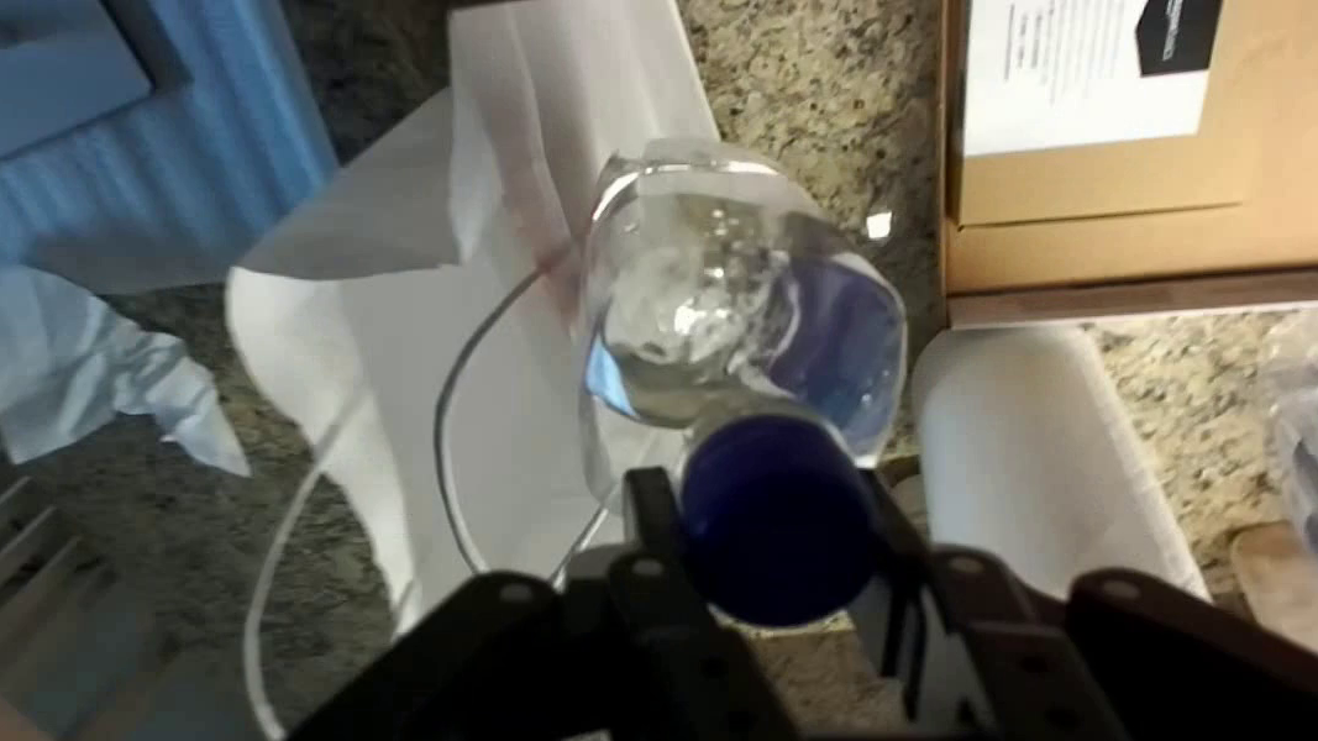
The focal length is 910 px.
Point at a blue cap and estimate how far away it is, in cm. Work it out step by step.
Position in the image: (777, 520)
Endpoints: (756, 416), (798, 627)
Size in pixels = √((798 − 756)² + (627 − 416)²) = 215 px
Real size ≈ 3.5 cm
Distance from the camera = focal length × real size ÷ size in pixels = 910 × 3.5 ÷ 215 = 14.8 cm
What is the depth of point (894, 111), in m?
0.57
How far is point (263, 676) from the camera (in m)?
0.91
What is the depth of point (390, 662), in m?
0.11
